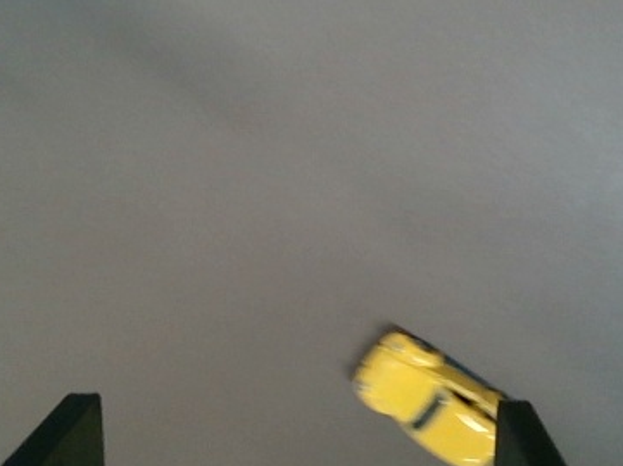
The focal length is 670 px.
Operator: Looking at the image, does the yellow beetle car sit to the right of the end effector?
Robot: yes
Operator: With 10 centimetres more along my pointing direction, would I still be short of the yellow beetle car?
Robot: yes
